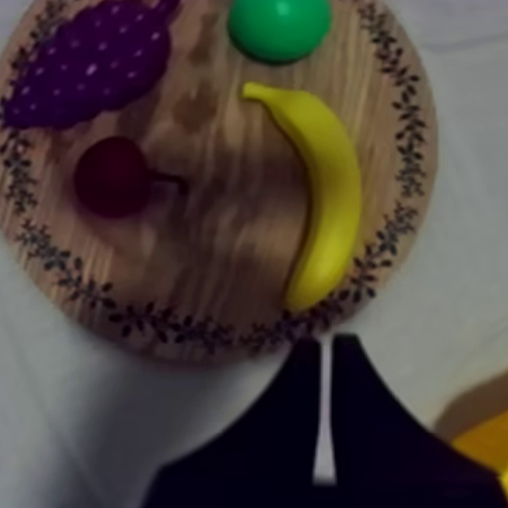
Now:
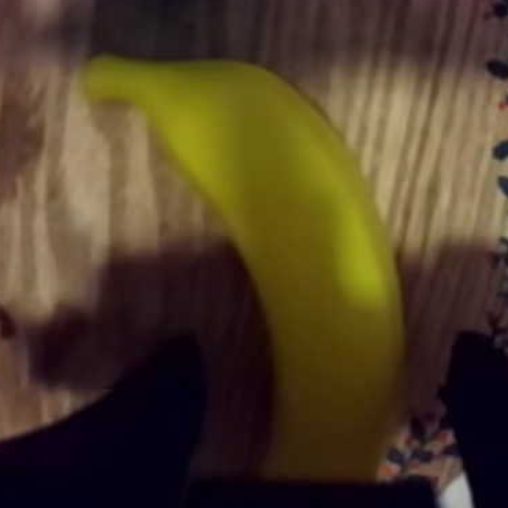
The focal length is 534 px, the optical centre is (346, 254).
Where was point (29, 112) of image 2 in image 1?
[210, 99]
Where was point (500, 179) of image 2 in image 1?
[398, 147]
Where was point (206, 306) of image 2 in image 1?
[279, 187]
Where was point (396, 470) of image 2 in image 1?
[359, 272]
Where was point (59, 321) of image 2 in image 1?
[211, 188]
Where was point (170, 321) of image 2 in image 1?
[262, 192]
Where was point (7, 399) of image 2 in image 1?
[172, 225]
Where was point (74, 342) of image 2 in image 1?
[216, 198]
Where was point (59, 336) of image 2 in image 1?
[209, 195]
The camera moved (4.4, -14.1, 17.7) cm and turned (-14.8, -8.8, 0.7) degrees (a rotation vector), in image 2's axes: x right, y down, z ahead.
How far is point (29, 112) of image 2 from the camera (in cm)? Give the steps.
In image 1: (210, 99)
Lens distortion: too large to triangulate
Estimated depth ~ 12.0 cm
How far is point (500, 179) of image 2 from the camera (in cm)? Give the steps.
In image 1: (398, 147)
Lens distortion: too large to triangulate
Estimated depth ~ 14.0 cm
